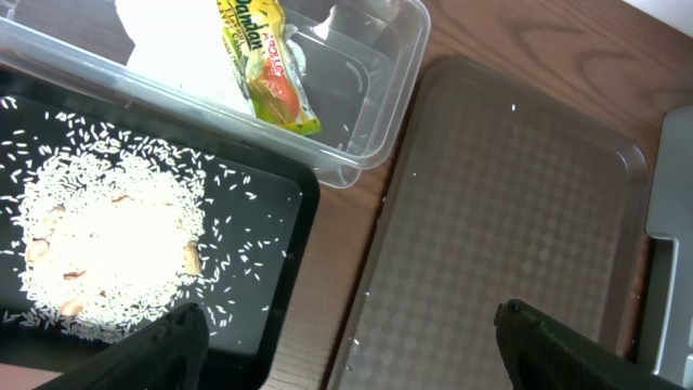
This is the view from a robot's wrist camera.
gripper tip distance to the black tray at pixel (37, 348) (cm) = 29.7
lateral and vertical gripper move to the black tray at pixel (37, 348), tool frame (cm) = left 23.3, down 14.5
